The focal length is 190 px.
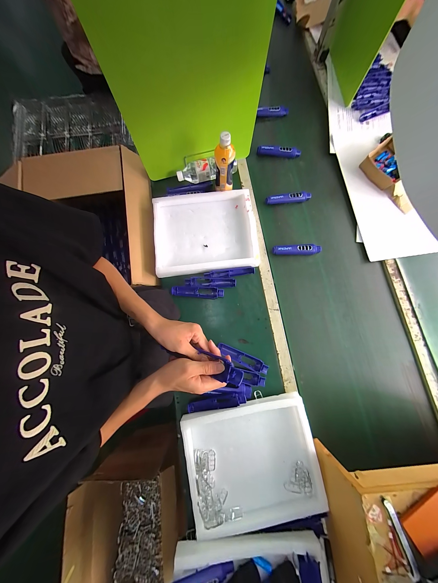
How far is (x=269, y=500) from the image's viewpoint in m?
0.51

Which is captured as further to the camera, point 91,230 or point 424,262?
point 424,262

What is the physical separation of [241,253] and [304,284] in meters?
0.25

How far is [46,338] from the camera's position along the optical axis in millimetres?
240

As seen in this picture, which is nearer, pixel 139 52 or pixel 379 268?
pixel 139 52

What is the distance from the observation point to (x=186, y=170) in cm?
71.3

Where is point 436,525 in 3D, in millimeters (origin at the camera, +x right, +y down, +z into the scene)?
(405, 436, 353)

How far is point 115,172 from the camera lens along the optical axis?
2.293 feet

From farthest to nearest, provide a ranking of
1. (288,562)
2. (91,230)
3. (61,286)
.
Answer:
(288,562) > (91,230) > (61,286)

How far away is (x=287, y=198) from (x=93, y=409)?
0.81 m

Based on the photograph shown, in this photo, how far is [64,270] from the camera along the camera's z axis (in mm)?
274

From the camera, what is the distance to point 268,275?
2.196ft

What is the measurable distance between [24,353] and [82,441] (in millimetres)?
148

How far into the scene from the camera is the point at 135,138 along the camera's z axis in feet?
1.95

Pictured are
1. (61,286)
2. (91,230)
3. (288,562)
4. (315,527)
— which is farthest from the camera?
(315,527)

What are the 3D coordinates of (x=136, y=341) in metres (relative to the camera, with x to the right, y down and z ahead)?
(-0.188, 0.114, 0.436)

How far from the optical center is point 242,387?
22.62 inches

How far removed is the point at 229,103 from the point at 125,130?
0.59m

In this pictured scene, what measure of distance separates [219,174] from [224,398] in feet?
2.34

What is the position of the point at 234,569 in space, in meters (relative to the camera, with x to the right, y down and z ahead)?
(0.037, 0.647, 0.442)

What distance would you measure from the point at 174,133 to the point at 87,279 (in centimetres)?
54.0

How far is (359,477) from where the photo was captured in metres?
0.41

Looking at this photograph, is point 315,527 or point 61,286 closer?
point 61,286
